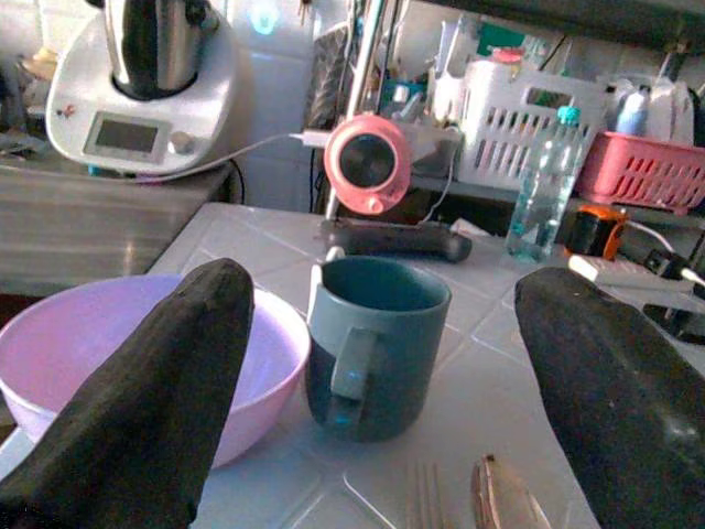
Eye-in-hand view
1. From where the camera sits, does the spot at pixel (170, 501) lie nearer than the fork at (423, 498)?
yep
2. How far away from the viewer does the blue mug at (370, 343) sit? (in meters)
approximately 0.223 m
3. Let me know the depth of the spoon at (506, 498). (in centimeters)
approximately 22.5 cm
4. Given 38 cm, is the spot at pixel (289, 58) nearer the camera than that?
nope
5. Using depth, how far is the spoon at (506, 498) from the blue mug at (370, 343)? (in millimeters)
approximately 107 mm
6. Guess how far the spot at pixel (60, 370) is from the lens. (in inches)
approximately 8.9 in
